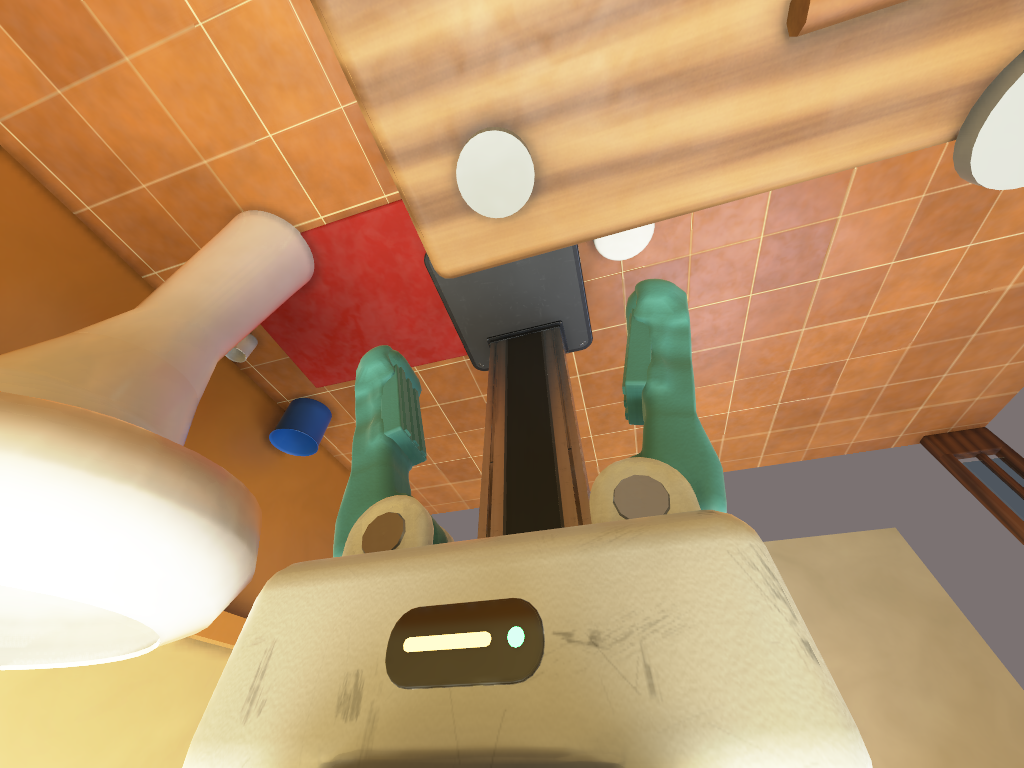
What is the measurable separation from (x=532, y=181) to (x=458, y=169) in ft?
0.174

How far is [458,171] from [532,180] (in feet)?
0.174

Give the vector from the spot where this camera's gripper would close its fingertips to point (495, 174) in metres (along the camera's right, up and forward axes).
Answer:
(-0.012, 0.135, 0.136)

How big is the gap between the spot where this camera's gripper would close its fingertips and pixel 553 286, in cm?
93.0

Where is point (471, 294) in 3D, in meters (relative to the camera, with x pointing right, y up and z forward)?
(-0.115, 0.254, 1.025)

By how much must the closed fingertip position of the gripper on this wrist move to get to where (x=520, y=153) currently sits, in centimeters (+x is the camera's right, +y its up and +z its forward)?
(0.5, 14.4, 12.7)

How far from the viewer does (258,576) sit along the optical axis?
1436 mm

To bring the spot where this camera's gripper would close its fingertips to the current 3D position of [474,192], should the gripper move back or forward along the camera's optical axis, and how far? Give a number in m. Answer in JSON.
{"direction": "forward", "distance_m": 0.144}

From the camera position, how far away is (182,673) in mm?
1136

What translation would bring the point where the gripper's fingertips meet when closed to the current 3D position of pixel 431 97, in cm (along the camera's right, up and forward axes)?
(-5.4, 17.5, 11.7)

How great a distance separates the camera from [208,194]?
1070mm

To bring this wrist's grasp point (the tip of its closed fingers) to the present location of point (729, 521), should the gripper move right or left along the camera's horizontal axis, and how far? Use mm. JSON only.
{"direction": "right", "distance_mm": 26}

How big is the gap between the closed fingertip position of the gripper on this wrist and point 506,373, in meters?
0.874

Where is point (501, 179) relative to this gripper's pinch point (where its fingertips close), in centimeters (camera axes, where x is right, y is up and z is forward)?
(-0.8, 13.2, 13.8)

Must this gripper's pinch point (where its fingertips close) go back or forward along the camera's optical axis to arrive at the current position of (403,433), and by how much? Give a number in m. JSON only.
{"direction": "back", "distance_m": 0.026}

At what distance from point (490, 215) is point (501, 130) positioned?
0.178 feet

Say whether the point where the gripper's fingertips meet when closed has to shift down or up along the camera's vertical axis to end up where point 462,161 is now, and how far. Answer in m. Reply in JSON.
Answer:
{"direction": "up", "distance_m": 0.140}

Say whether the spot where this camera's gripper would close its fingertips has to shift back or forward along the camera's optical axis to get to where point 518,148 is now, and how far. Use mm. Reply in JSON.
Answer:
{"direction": "forward", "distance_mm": 125}

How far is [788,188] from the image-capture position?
106.4 centimetres

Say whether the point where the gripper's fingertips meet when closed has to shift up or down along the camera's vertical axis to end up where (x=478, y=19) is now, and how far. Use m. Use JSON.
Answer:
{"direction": "up", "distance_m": 0.201}
